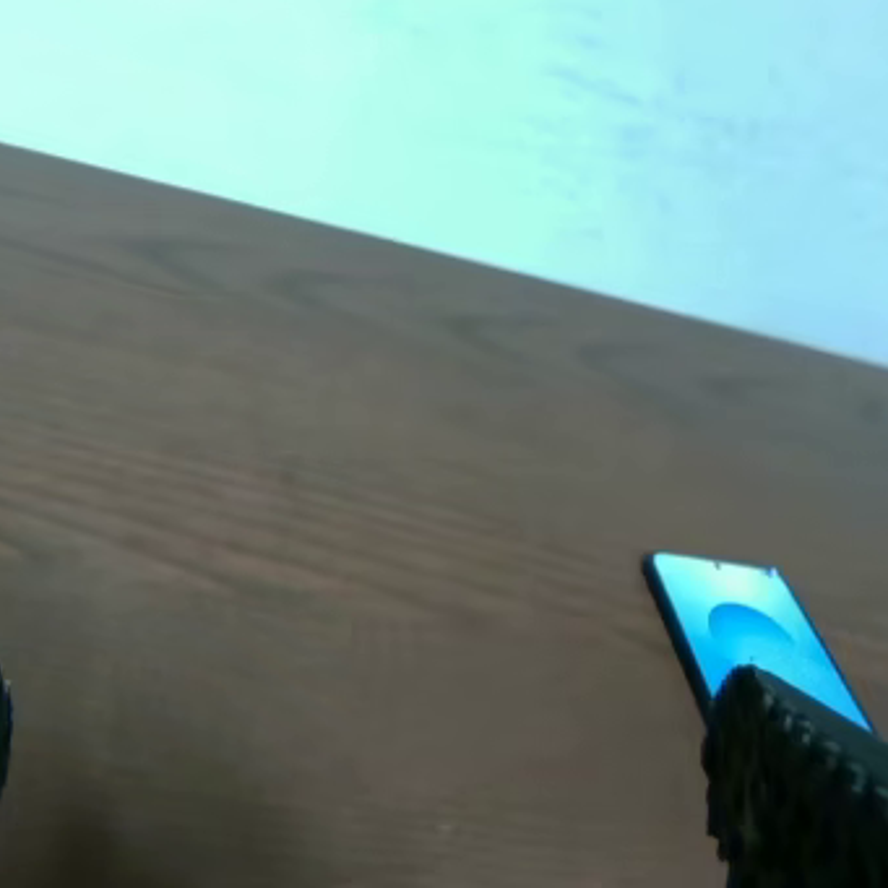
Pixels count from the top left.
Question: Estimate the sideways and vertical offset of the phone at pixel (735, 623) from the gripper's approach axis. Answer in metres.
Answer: You'd move 0.167 m right and 0.172 m down.

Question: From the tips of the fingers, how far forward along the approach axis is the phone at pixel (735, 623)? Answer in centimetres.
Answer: Looks like 22.4 cm.

